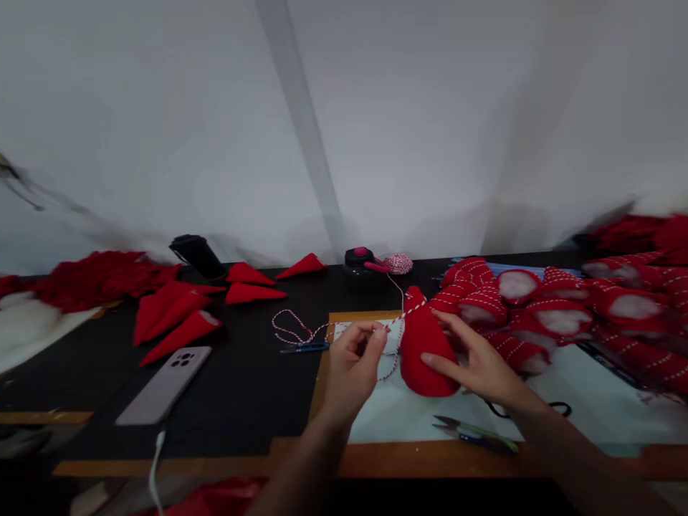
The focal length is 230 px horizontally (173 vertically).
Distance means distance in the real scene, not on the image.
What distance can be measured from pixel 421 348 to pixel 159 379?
1.744ft

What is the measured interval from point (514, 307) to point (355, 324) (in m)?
0.385

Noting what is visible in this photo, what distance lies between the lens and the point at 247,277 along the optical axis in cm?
75.9

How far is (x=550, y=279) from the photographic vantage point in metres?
0.399

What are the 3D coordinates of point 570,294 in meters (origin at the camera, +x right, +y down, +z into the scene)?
(0.411, 0.087, 0.370)

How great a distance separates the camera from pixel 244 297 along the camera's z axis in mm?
647

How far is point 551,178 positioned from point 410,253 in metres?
0.488

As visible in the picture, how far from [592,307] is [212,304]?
843 millimetres

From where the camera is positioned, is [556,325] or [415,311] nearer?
[415,311]

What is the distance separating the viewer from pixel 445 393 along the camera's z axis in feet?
0.783

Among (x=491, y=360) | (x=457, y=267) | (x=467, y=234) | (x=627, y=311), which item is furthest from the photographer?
(x=467, y=234)

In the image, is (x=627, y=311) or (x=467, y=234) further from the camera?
(x=467, y=234)

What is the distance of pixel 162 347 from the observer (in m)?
0.538

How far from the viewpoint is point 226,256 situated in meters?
0.911

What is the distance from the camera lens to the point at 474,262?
58.6 cm

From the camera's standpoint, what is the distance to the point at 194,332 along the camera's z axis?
1.820ft

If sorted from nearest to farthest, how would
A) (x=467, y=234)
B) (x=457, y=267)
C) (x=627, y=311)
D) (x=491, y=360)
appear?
(x=491, y=360) < (x=627, y=311) < (x=457, y=267) < (x=467, y=234)

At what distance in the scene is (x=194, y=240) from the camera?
2.402 feet

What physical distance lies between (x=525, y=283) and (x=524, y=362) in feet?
0.619

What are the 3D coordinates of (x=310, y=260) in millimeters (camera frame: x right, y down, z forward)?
(-103, 13, 734)

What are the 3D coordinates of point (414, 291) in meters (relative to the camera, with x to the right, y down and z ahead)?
(0.088, 0.055, 0.273)

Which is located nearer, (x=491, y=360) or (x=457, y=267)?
(x=491, y=360)

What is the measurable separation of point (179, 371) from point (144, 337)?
196 millimetres
